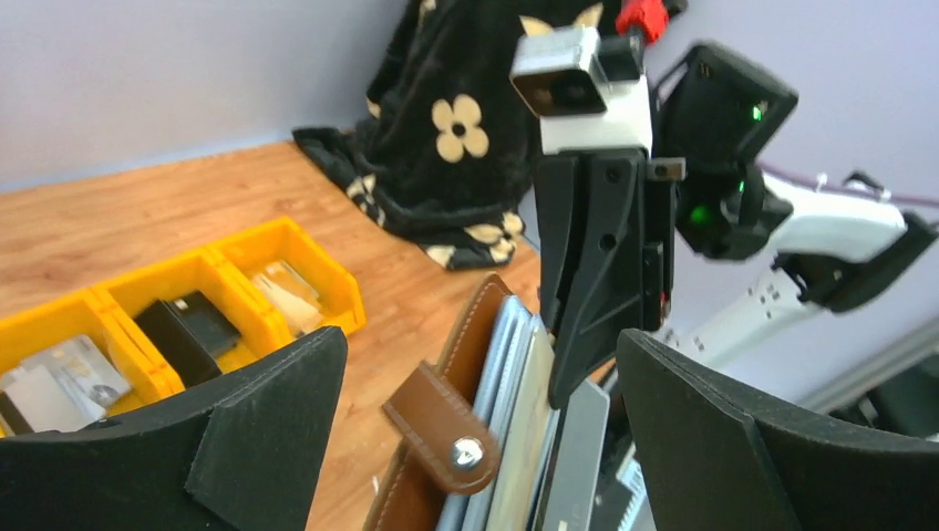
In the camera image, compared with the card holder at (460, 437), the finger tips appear higher.
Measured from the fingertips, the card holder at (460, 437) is 3 cm away.
